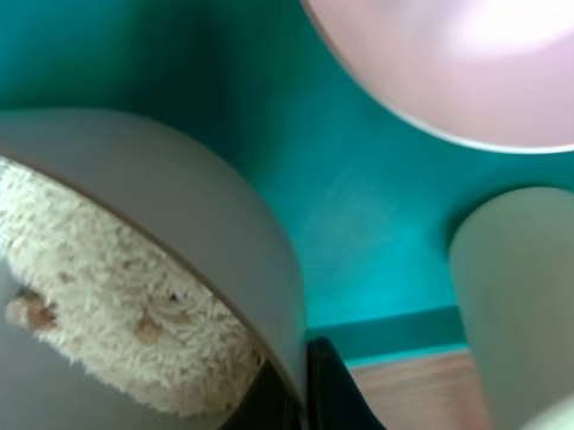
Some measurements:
1. Can you tell how far the point at [512, 333] is from the camera? Answer in a sentence.
From where the picture was taken, the point at [512, 333] is about 104 millimeters away.
2. how far away is the point at [394, 405] from the point at [344, 330]
Answer in a sentence.
The point at [344, 330] and the point at [394, 405] are 86 millimeters apart.
3. Which is the more distant of the point at [525, 215] and the point at [344, 330]? Answer in a sentence.
Between the point at [525, 215] and the point at [344, 330], the object deeper in the scene is the point at [344, 330].
4. Say whether the point at [394, 405] sits closer to the lens than the point at [181, 311] does.
no
5. depth of the point at [483, 63]
Answer in a sentence.
From the viewpoint of this photo, the point at [483, 63] is 107 millimeters away.
6. If I'm looking through this camera, how far away is the point at [2, 238]? Answer in a sentence.
The camera is separated from the point at [2, 238] by 117 millimeters.
